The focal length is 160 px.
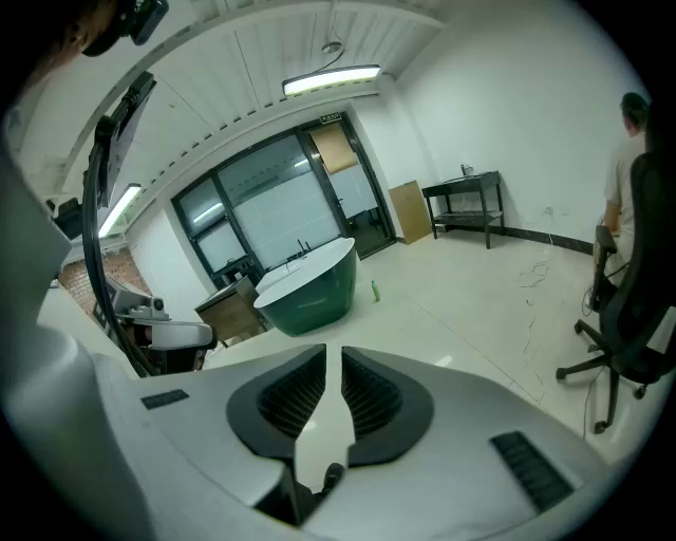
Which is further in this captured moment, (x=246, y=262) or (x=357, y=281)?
(x=246, y=262)

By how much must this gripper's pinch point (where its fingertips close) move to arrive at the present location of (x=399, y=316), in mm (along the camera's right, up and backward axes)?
(555, -361, -1167)

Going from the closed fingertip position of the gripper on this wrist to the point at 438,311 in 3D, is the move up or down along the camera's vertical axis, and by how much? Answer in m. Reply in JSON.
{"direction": "down", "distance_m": 0.293}

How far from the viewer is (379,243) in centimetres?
285.4

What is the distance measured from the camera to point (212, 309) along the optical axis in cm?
169.2

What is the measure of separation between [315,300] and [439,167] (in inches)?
102.60

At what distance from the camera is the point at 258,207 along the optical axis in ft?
7.651

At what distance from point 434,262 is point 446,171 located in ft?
4.737

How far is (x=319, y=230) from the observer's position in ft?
8.589

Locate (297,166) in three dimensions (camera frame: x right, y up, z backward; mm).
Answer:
(-619, 1639, -2264)

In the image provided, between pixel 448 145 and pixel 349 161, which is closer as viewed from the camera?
pixel 448 145

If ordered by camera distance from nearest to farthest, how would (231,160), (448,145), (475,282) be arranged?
(475,282) → (448,145) → (231,160)

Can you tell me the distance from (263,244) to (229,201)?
3.050 feet

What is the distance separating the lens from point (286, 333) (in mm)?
1585

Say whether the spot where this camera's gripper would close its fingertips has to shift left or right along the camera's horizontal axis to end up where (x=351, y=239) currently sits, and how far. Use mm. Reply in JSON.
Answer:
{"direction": "right", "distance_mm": 163}

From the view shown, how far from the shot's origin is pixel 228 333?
1813 millimetres

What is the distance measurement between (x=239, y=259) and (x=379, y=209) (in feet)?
8.466

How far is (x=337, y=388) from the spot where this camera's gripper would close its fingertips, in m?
1.081

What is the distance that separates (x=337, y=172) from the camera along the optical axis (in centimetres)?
238.2

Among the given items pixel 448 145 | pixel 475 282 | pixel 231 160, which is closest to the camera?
pixel 475 282

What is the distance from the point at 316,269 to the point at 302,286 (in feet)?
2.022

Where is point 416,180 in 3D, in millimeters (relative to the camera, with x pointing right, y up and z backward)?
(1373, 1495, -2323)

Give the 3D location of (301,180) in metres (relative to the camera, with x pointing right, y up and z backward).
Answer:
(-0.552, 1.421, -2.339)

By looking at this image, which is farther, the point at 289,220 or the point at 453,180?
the point at 289,220

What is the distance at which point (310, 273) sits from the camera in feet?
6.255

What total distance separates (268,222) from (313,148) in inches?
55.53

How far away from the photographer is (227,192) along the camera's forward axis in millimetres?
2164
